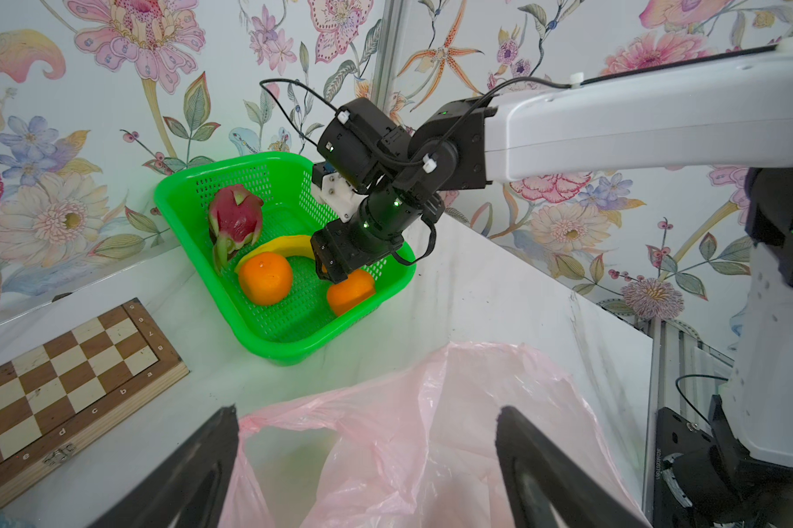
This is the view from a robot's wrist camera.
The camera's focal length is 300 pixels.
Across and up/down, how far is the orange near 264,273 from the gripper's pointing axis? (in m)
0.141 metres to the left and 0.121 metres down.
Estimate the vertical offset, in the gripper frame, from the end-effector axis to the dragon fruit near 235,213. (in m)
0.065 metres down.
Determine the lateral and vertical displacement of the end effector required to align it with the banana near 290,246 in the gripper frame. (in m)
0.123 metres to the left and 0.121 metres down.
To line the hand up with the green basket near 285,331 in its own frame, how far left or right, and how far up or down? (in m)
0.113 metres to the left and 0.191 metres down.
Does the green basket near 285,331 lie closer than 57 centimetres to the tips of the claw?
Yes.
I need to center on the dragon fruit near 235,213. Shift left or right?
Left.
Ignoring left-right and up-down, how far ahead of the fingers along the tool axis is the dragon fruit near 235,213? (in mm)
386 millimetres.
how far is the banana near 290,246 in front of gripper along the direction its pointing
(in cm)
39.3 centimetres.
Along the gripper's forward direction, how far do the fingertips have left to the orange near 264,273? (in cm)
30.6 centimetres.
